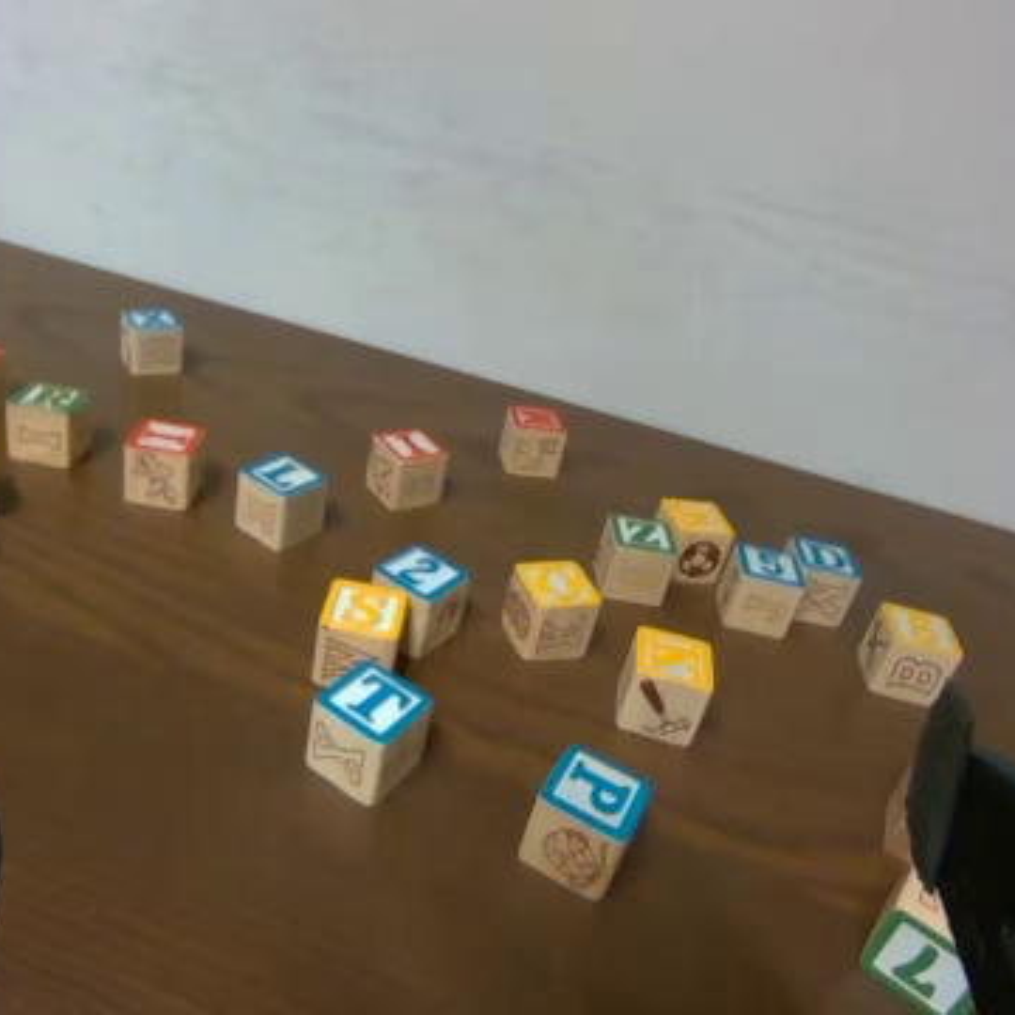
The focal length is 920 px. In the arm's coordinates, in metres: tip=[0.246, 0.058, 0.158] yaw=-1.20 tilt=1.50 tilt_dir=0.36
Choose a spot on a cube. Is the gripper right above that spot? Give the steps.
Cube: pixel (435, 582)
Going straight down, the gripper lands: below the image
Error right in the image ≈ 0.012 m
Error up in the image ≈ 0.243 m
Image right, in the arm's axes = (cos(yaw), sin(yaw)) = (cos(-1.20), sin(-1.20)) = (0.362, -0.932)
Image up, in the arm's axes = (-sin(yaw), cos(yaw)) = (0.932, 0.362)
Move = error right * image right + error up * image up = 0.012 * (0.362, -0.932) + 0.243 * (0.932, 0.362) = (0.231, 0.077) m
Goal = tip + move = (0.246, 0.058) + (0.231, 0.077) = (0.477, 0.135) m
Length of the move = sqrt(0.231^2 + 0.077^2) = 0.243 m
Lined up (within 0.02 m)? 0.243 >= 0.02, so no
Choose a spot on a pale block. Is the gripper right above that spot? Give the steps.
Pale block: pixel (912, 652)
Going straight down, the gripper lands: below the image
Error right in the image ≈ 0.226 m
Error up in the image ≈ 0.258 m
Image right, in the arm's axes = (cos(yaw), sin(yaw)) = (cos(-1.20), sin(-1.20)) = (0.362, -0.932)
Image up, in the arm's axes = (-sin(yaw), cos(yaw)) = (0.932, 0.362)
Move = error right * image right + error up * image up = 0.226 * (0.362, -0.932) + 0.258 * (0.932, 0.362) = (0.322, -0.117) m
Goal = tip + move = (0.246, 0.058) + (0.322, -0.117) = (0.568, -0.059) m
Length of the move = sqrt(0.322^2 + (-0.117)^2) = 0.343 m
Lined up (within 0.02 m)? 0.343 >= 0.02, so no
